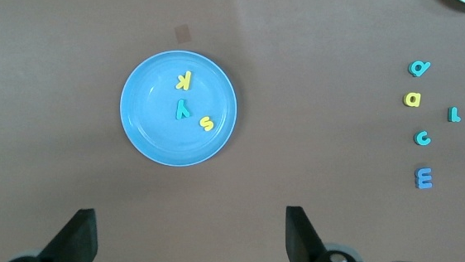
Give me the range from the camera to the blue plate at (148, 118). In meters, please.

0.564 m or so.

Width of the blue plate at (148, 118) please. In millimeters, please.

199 mm wide.

